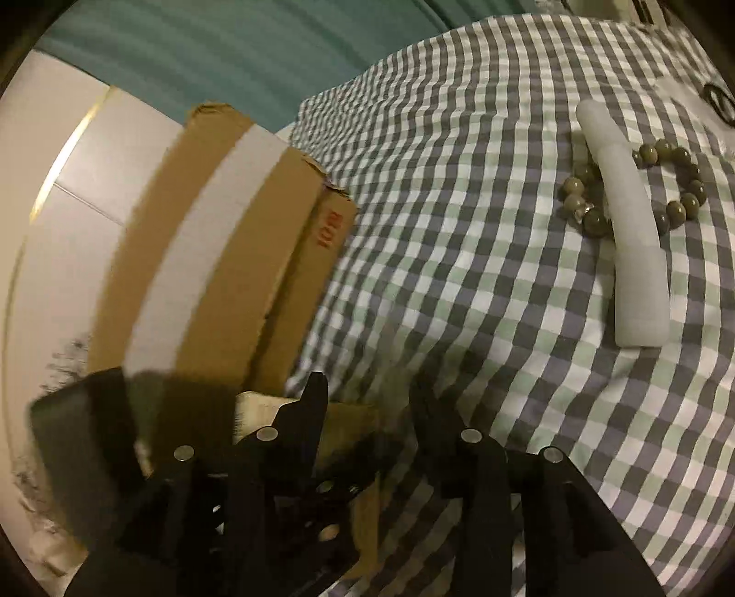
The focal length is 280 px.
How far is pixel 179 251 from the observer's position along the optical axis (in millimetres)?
131

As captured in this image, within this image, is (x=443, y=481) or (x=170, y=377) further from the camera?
(x=170, y=377)

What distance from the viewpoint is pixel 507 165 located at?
13.6cm

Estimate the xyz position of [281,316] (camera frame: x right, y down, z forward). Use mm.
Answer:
(-58, 5, 187)

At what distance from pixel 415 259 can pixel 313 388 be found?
98mm

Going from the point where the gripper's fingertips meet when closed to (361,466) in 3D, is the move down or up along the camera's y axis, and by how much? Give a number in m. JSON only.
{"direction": "down", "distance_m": 0.036}

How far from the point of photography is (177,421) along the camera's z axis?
0.457ft

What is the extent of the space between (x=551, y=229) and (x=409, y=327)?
90 millimetres

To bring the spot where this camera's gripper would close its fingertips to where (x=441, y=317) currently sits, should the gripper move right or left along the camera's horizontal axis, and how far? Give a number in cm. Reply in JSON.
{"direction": "right", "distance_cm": 3.6}

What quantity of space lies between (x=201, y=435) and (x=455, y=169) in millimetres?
243

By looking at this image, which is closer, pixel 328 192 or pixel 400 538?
pixel 400 538

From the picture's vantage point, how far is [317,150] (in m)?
0.323

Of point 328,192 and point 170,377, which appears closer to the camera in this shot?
point 170,377

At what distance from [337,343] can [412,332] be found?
2.28 inches

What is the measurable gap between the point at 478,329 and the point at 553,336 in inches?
1.41

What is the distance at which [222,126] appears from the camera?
0.131m

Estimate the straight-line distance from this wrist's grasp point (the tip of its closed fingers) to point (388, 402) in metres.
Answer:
0.019

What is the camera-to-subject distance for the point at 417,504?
0.354ft

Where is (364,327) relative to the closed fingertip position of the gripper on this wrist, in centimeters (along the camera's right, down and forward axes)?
(-0.3, -2.5, 4.4)

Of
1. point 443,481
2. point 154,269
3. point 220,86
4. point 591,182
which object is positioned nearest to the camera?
point 443,481

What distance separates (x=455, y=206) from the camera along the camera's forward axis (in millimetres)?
156

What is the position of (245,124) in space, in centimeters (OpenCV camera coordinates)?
(-7.8, -11.8, 14.1)

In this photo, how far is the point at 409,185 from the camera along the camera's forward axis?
18.9cm

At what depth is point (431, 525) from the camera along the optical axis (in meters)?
0.099

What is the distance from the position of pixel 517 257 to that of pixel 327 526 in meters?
0.142

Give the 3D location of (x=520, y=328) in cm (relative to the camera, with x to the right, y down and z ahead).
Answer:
(6.6, 0.8, 10.9)

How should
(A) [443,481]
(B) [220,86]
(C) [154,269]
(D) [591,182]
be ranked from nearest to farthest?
(A) [443,481] → (D) [591,182] → (C) [154,269] → (B) [220,86]
